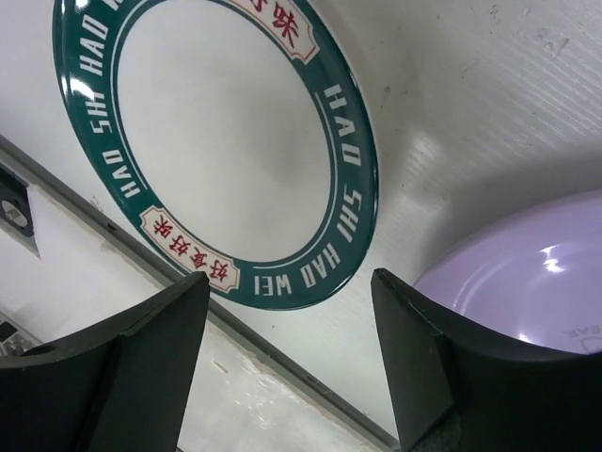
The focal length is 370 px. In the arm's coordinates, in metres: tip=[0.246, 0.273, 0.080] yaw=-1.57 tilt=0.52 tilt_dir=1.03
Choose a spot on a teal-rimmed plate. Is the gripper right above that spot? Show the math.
Teal-rimmed plate: pixel (216, 141)
Where the gripper would land: (330, 223)
Offset right in the image ≈ -0.066 m
Offset up in the image ≈ 0.029 m
Image right, in the arm's axes = (cos(yaw), sin(yaw)) = (cos(-1.57), sin(-1.57)) = (0.001, -1.000)
Image up, in the arm's axes = (-sin(yaw), cos(yaw)) = (1.000, 0.001)
Move = offset right × image right + offset up × image up = -0.066 × (0.001, -1.000) + 0.029 × (1.000, 0.001) = (0.029, 0.066) m
Target = tip + move = (0.246, 0.273) + (0.029, 0.066) = (0.275, 0.339) m
Length of the move = √(0.029² + 0.066²) = 0.072 m
Lined up (within 0.02 m)? 0.072 ≥ 0.02, so no
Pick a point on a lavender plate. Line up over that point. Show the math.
Lavender plate: pixel (527, 282)
Where the gripper would land: (330, 223)
Offset right in the image ≈ 0.090 m
Offset up in the image ≈ -0.014 m
Image right, in the arm's axes = (cos(yaw), sin(yaw)) = (cos(-1.57), sin(-1.57)) = (0.001, -1.000)
Image up, in the arm's axes = (-sin(yaw), cos(yaw)) = (1.000, 0.001)
Move = offset right × image right + offset up × image up = 0.090 × (0.001, -1.000) + (-0.014) × (1.000, 0.001) = (-0.014, -0.090) m
Target = tip + move = (0.246, 0.273) + (-0.014, -0.090) = (0.232, 0.183) m
Length of the move = √((-0.014)² + (-0.090)²) = 0.091 m
Already lined up (within 0.02 m)? 0.091 ≥ 0.02, so no
